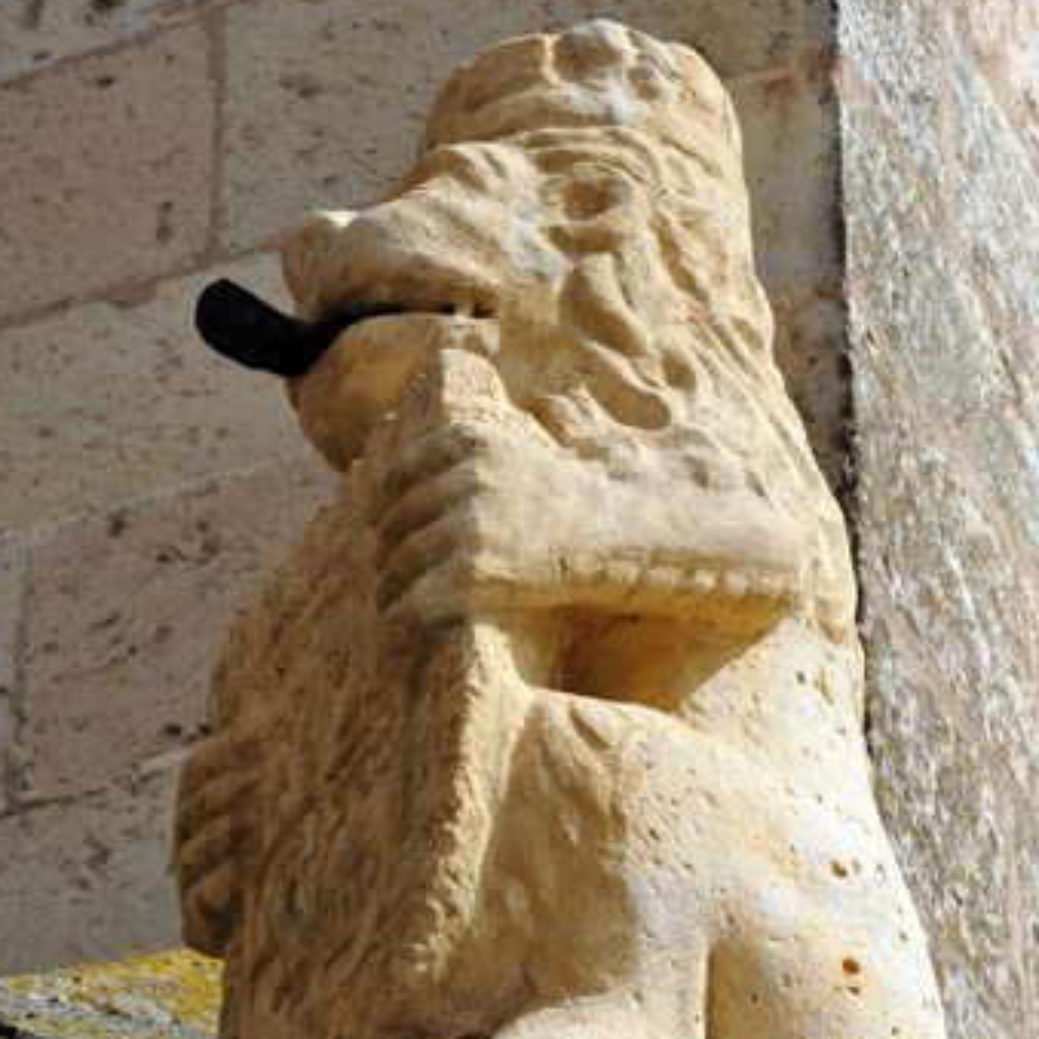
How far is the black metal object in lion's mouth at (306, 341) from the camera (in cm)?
504.0
